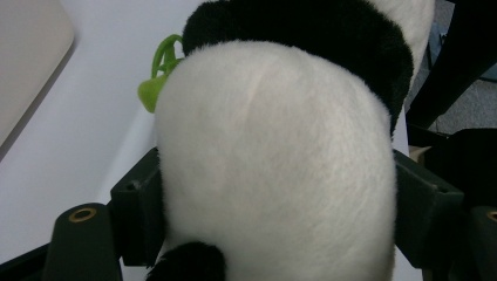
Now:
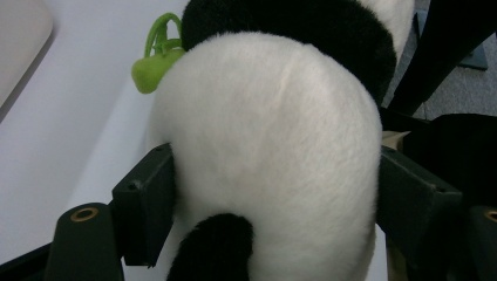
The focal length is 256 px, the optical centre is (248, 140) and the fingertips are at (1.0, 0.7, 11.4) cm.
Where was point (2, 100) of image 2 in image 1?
[23, 111]
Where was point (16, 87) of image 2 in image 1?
[36, 98]
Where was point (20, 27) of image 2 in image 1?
[43, 39]
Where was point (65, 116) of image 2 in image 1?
[83, 127]
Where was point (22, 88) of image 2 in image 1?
[42, 99]
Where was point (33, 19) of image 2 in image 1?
[56, 30]
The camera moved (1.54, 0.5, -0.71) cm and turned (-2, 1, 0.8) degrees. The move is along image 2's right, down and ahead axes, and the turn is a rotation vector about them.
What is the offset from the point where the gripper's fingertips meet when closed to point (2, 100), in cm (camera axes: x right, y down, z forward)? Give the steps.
Same point in image 1: (23, 111)
Lens distortion: small
With the camera's turn undone = (23, 111) rotated by (2, -1, -0.8) degrees = (13, 105)
Disparity in x = 13 - 2 = 11 px
Pixels from centre = 13 - 248 = -235 px
Depth = (focal length * move right - pixels from centre * move ahead) / disparity = (256 * 1.54 - (-235) * (-0.71)) / 11 = (394.24 - 166.85) / 11 = 227.39 / 11 = 20.7 cm
Right of the camera: about -20.1 cm
Down from the camera: about -3.3 cm
From the fingertips = (right, down, depth) - fingertips = (-20.1, -3.3, 20.7) - (1.0, 0.7, 11.4) = (-21.1, -4.0, 9.3) cm
Is that point where the fingertips would close? no
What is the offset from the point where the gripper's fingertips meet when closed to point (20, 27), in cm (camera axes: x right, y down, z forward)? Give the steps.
Same point in image 1: (43, 39)
Lens distortion: small
With the camera's turn undone = (43, 39) rotated by (2, -1, -0.8) degrees = (31, 30)
Disparity in x = 31 - 20 = 11 px
Pixels from centre = 31 - 248 = -217 px
Depth = (focal length * move right - pixels from centre * move ahead) / disparity = (256 * 1.54 - (-217) * (-0.71)) / 11 = (394.24 - 154.07) / 11 = 240.17 / 11 = 21.8 cm
Right of the camera: about -19.6 cm
Down from the camera: about -9.7 cm
From the fingertips = (right, down, depth) - fingertips = (-19.6, -9.7, 21.8) - (1.0, 0.7, 11.4) = (-20.6, -10.4, 10.4) cm
Is that point where the fingertips would close? no
